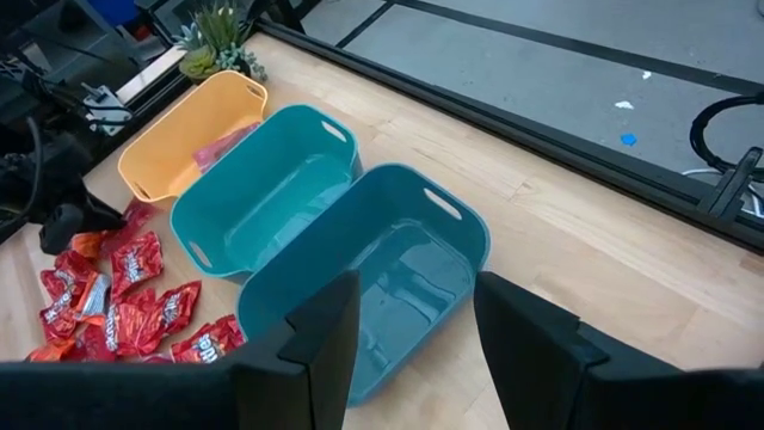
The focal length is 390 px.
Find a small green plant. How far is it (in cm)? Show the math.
Location: (197, 65)
Endpoints: (182, 72), (217, 55)
Size in the image = √((217 − 182)² + (72 − 55)²) = 39 px
Real size ≈ 6.2 cm
Distance from the camera = focal length × real size ÷ size in the image = 390 × 6.2 ÷ 39 = 62.0 cm
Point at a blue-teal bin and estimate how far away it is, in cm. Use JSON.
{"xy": [396, 232], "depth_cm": 41.1}
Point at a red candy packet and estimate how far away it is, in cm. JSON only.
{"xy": [136, 258], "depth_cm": 49.9}
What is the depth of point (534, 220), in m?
0.377
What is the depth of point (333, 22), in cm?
240.0
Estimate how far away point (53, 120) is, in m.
0.603
